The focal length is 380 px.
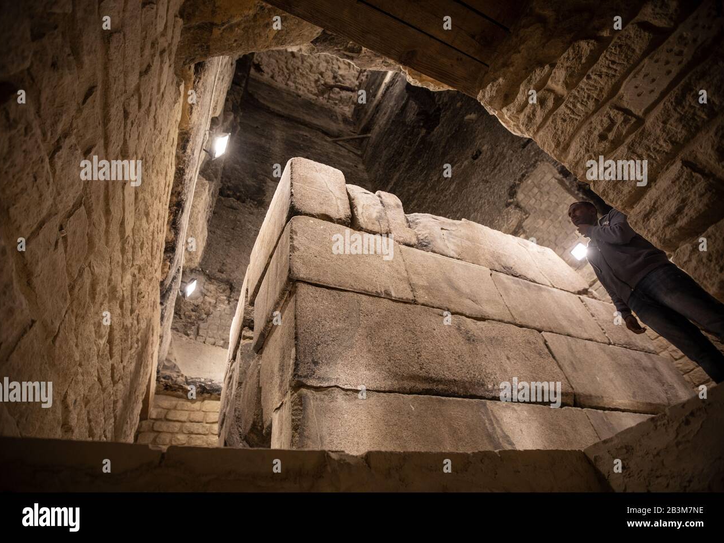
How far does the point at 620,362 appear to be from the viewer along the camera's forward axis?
135 inches

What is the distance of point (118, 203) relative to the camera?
1.61m

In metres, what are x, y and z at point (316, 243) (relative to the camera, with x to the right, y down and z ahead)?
(-0.32, -0.20, 2.67)

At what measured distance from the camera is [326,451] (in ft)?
3.83

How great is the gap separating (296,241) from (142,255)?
96 centimetres

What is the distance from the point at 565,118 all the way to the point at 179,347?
7.21 m

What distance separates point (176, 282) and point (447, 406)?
3.67 meters

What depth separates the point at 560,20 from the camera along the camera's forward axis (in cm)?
182

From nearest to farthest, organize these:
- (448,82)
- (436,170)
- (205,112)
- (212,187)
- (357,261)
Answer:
(448,82) → (357,261) → (205,112) → (212,187) → (436,170)

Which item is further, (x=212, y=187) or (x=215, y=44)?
(x=212, y=187)

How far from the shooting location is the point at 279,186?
3.40 metres

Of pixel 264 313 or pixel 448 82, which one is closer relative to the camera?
pixel 448 82

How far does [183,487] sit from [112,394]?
1.71 meters

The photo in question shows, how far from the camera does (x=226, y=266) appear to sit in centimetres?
913

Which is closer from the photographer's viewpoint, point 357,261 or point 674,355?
point 357,261

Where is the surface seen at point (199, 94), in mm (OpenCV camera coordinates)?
(-1337, -1457, 3099)

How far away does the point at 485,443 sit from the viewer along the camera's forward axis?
216 centimetres

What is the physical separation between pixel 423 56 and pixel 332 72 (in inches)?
476

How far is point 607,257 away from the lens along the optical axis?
3021 mm

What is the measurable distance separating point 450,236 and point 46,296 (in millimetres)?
3151

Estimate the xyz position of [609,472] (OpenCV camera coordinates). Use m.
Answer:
(0.94, 0.76, 1.42)

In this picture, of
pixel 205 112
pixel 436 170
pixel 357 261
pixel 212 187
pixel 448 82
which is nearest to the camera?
pixel 448 82

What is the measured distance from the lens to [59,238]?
114 cm
